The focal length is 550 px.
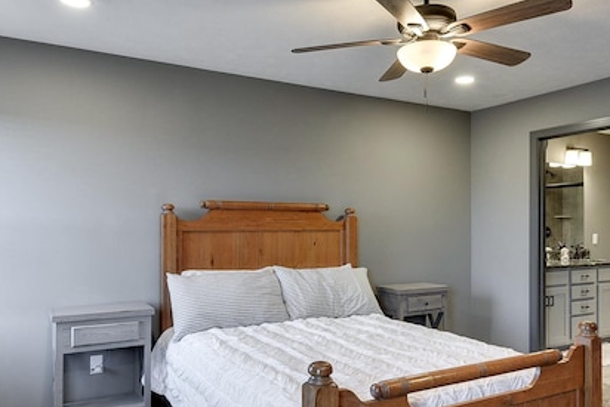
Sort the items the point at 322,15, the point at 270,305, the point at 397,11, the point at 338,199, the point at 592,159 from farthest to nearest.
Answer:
the point at 592,159 > the point at 338,199 > the point at 270,305 > the point at 322,15 > the point at 397,11

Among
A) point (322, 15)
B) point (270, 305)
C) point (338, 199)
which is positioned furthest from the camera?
point (338, 199)

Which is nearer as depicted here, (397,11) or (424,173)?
(397,11)

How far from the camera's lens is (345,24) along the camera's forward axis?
3.20 metres

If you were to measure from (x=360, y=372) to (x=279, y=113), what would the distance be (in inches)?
99.5

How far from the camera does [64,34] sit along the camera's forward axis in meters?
3.55

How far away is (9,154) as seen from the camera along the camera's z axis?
359 centimetres

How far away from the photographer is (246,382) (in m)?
2.41

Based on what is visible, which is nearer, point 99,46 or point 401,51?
point 401,51

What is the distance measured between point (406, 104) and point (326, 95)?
2.75ft

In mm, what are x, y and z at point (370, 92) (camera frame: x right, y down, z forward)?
(567, -935, 4723)

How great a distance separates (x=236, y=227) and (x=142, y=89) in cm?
115

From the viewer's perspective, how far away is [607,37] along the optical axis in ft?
10.9

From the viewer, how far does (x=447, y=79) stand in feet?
14.0

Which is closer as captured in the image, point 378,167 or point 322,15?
point 322,15

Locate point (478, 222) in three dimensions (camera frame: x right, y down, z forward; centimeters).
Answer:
(172, 19, 532)

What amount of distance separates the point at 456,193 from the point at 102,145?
3193 mm

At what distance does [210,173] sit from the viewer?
4176 mm

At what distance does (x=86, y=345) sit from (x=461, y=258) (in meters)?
3.45

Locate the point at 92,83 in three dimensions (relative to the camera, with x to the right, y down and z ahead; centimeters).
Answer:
(-140, -79, 385)

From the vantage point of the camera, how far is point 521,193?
485cm

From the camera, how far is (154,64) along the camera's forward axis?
13.2 ft

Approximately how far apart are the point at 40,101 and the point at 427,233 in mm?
3276
